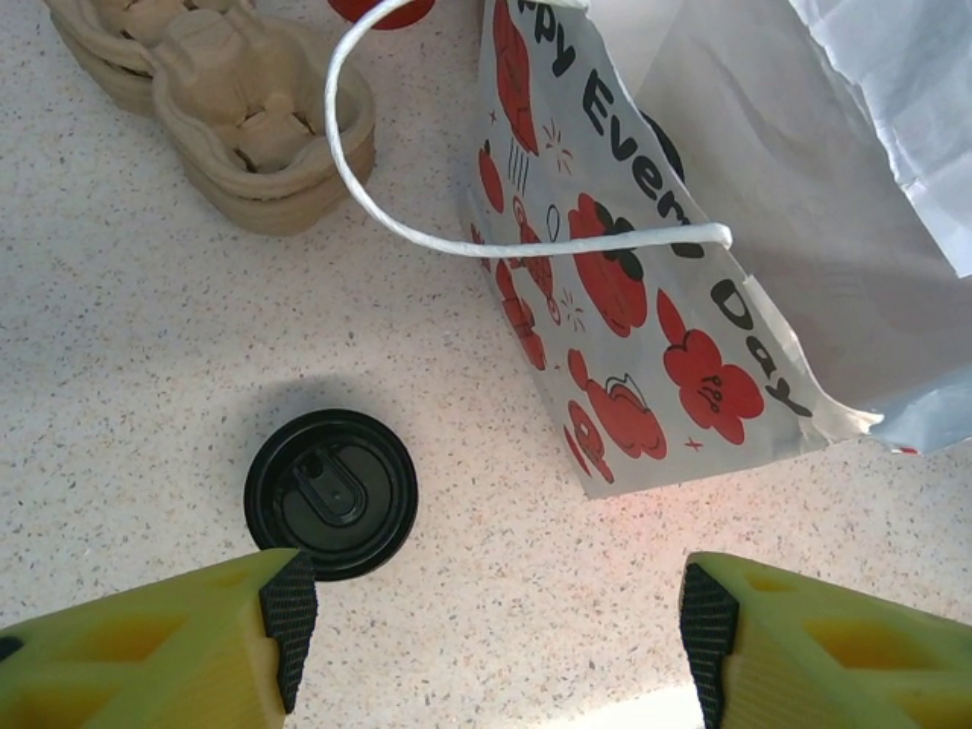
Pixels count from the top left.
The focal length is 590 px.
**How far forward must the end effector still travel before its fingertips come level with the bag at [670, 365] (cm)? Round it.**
About 12 cm.

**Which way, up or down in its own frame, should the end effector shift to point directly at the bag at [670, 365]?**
Down.

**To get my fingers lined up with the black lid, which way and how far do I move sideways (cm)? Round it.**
Left: 9 cm.

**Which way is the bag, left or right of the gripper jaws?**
Right.

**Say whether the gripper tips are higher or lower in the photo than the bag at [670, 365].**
Lower.

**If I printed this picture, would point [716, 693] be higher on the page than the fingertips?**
No.

